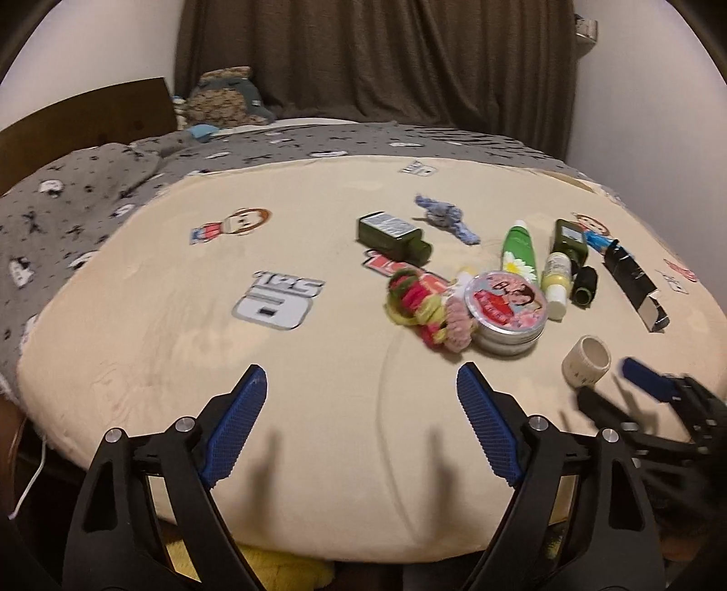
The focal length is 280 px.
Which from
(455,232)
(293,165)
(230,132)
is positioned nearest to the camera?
(455,232)

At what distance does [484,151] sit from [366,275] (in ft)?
2.331

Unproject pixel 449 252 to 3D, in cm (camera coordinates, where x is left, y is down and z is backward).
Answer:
(-9.1, -4.3, -28.8)

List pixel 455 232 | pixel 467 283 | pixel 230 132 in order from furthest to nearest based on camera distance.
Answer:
pixel 230 132 → pixel 455 232 → pixel 467 283

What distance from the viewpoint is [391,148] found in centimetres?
65.8

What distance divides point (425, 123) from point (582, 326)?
1.488m

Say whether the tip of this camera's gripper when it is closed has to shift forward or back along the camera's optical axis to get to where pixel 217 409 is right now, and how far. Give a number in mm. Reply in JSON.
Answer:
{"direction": "back", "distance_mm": 53}

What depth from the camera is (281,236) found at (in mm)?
319

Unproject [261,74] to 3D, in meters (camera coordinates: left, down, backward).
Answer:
(0.614, -1.307, -1.212)

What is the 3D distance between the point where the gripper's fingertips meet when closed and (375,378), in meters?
0.048

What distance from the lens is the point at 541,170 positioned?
581 millimetres

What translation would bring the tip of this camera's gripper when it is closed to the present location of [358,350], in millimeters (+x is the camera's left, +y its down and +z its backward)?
(3, 5, -59)

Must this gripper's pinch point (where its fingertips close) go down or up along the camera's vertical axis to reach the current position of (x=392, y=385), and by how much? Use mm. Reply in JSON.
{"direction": "down", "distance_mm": 24}

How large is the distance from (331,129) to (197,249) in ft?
2.802

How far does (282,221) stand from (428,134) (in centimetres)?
89.7

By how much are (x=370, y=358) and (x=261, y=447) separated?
0.301ft

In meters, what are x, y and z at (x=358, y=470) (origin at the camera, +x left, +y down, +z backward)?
(0.003, 0.098, -0.132)

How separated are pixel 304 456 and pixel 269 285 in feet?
0.506

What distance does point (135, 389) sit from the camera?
157 mm

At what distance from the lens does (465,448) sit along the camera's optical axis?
137 millimetres

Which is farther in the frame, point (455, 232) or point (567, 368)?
point (455, 232)

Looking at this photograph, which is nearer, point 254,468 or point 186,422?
point 186,422

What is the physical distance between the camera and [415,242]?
0.265m

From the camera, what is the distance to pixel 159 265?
0.281m

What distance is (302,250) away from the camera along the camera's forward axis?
11.46 inches

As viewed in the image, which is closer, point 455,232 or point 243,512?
point 243,512

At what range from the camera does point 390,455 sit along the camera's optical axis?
13.7 cm
